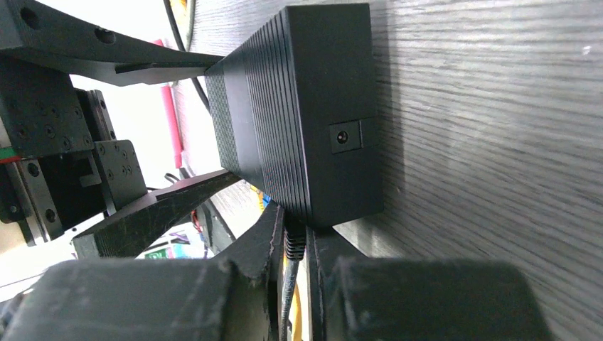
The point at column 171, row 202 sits 16.8 cm from the camera.
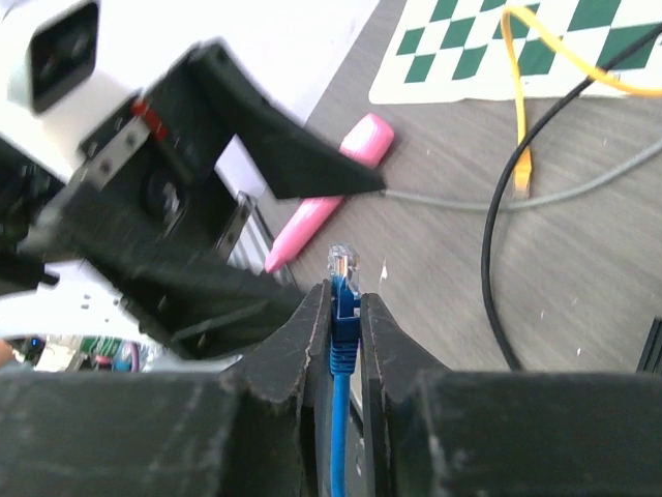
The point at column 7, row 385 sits 3.5 cm from the camera.
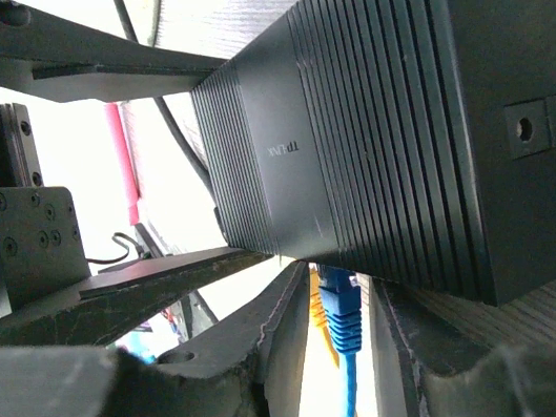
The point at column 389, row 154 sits 8.5 cm from the camera.
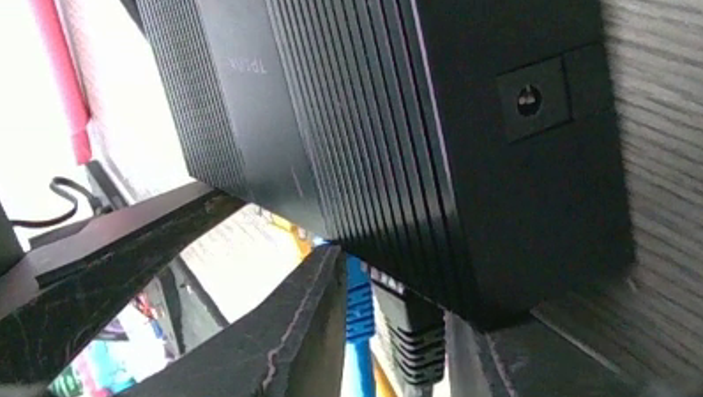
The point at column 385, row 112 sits 10.4 cm from the camera.
